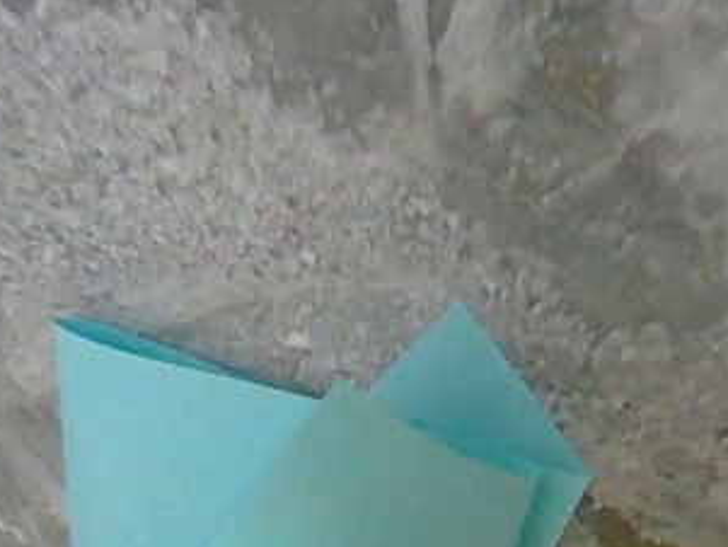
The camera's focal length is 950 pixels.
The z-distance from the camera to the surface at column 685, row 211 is 72 millimetres.
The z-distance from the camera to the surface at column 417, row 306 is 90 millimetres.
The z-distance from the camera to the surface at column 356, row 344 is 96 millimetres.
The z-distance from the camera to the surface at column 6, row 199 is 136 millimetres.
